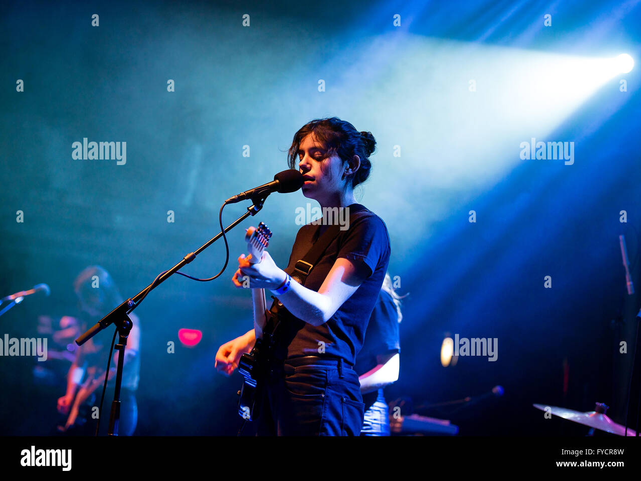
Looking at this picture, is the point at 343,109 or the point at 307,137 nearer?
the point at 307,137

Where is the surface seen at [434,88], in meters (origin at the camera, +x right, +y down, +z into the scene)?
(0.95, -1.27, 3.83)

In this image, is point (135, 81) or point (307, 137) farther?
point (135, 81)

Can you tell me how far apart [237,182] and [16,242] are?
1757 mm

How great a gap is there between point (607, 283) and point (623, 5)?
2281mm

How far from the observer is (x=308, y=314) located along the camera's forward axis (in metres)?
1.39

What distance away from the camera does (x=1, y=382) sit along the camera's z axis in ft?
11.3

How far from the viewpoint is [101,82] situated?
12.0 ft

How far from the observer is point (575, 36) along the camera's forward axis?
3.82 meters

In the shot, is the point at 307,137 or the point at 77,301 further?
the point at 77,301

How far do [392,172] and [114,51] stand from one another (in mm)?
2444

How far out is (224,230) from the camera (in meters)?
1.64

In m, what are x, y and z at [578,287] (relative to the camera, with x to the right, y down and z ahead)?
(2.16, 0.39, 3.84)

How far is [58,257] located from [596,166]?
4.46 meters

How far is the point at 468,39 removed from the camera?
3.81 meters

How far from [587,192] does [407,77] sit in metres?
1.81

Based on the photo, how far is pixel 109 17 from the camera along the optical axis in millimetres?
3669

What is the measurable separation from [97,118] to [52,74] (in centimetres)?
51

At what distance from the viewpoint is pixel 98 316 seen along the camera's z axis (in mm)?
3579

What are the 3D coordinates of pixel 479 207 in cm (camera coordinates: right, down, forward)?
(134, -28, 386)

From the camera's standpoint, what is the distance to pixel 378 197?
3859mm
